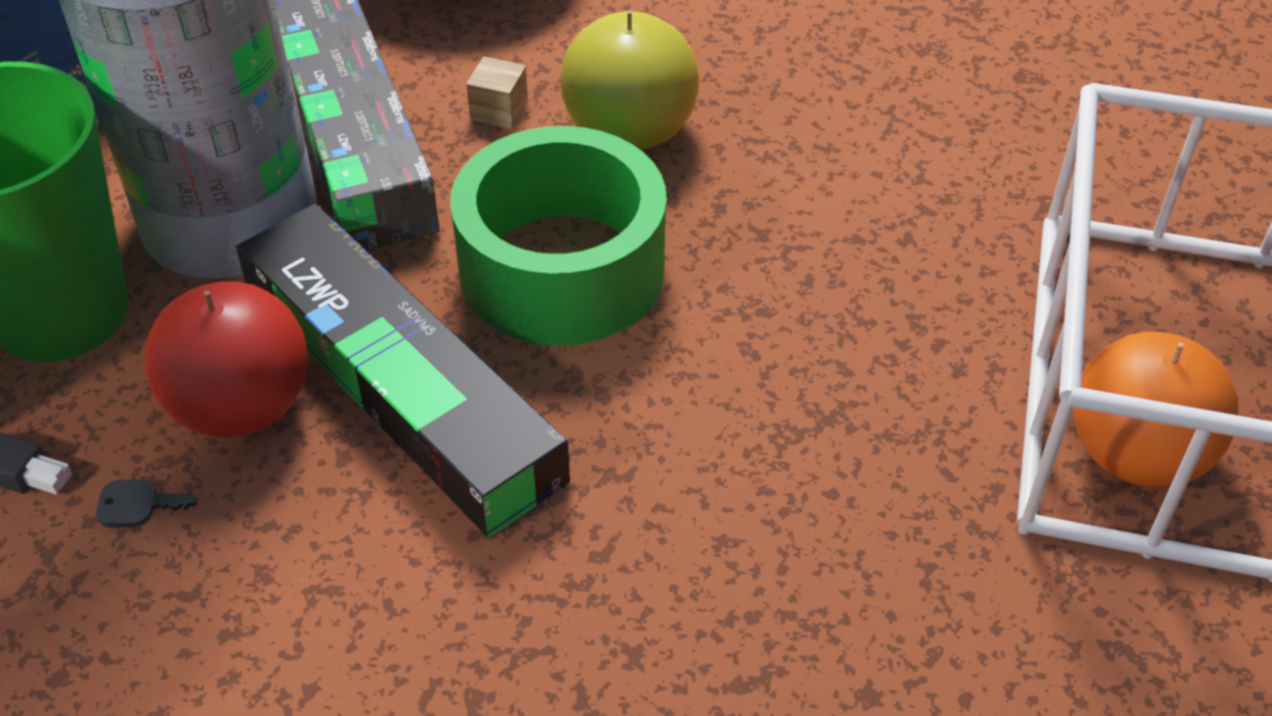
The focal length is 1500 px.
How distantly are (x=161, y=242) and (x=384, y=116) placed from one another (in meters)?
0.124

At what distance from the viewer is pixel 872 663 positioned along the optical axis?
0.584 metres

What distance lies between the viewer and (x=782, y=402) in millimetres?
672

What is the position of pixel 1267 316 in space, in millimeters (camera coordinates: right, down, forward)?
(298, -19, 707)

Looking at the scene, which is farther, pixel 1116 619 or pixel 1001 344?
pixel 1001 344

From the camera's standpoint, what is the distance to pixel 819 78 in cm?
82.5

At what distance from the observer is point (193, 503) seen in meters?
0.632

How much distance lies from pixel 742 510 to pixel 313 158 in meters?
0.305

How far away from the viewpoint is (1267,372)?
684mm

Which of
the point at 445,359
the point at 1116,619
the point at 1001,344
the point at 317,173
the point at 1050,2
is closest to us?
the point at 1116,619

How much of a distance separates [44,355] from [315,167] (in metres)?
0.170

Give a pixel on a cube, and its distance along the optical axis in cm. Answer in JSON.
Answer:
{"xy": [497, 92], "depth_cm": 78.0}

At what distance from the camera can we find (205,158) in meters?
0.667

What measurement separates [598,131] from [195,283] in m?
0.207

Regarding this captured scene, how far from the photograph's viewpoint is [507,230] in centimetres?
74.2

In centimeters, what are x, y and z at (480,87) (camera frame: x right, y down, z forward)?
(-8.1, -14.1, 78.1)

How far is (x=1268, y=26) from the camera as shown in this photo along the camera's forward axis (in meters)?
0.857

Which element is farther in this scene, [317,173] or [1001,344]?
[317,173]
